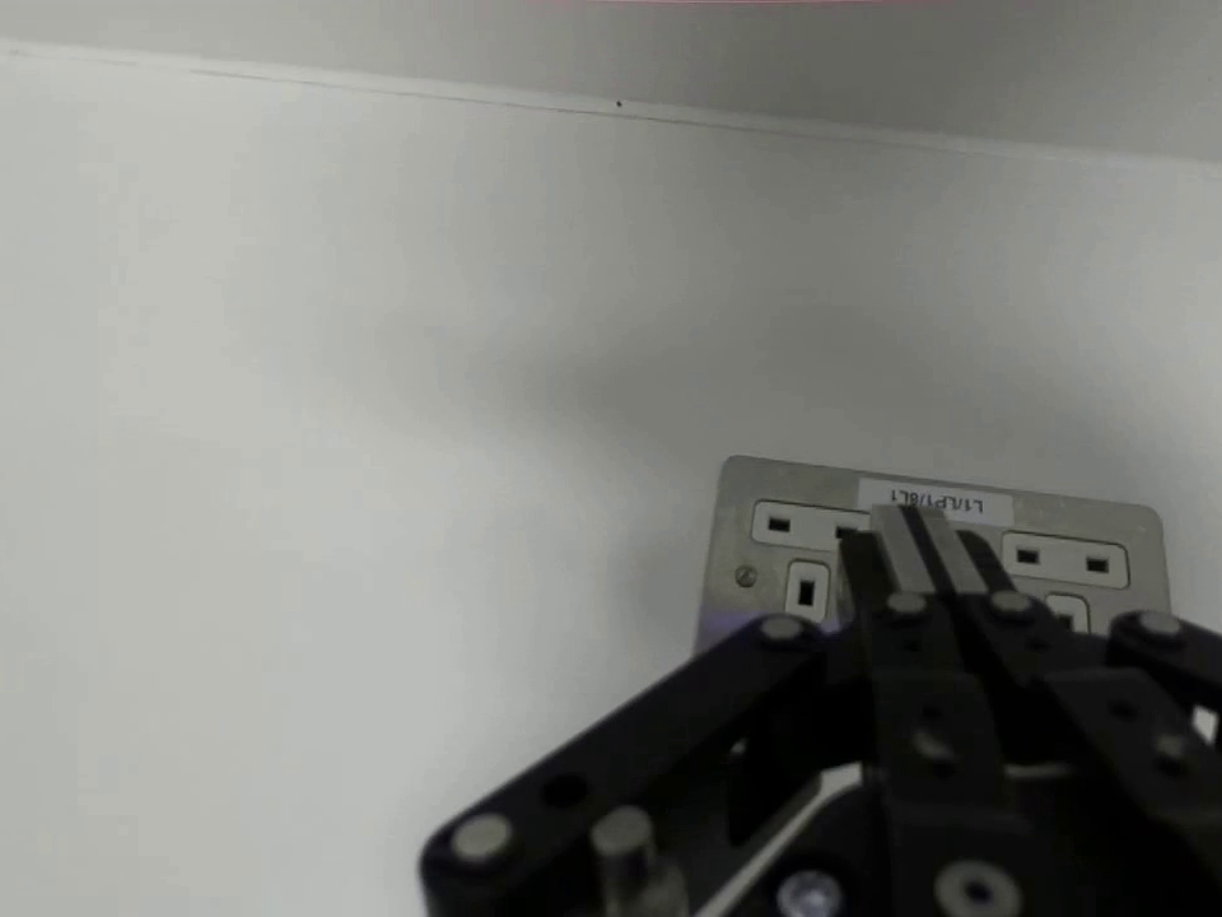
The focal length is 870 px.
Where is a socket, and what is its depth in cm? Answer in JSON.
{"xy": [792, 504], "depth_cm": 28.9}
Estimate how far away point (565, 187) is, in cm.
35.7
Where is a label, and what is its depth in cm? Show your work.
Position in the image: (979, 507)
Edge pixels: (859, 492), (1014, 512)
Apparent span = sqrt((1014 - 859)^2 + (512 - 492)^2) = 156 px
Physical span: about 5.1 cm
Depth = focal length * physical span / apparent span = 870 * 5.1 / 156 = 28.4 cm
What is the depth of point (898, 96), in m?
0.353
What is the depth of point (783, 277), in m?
0.337
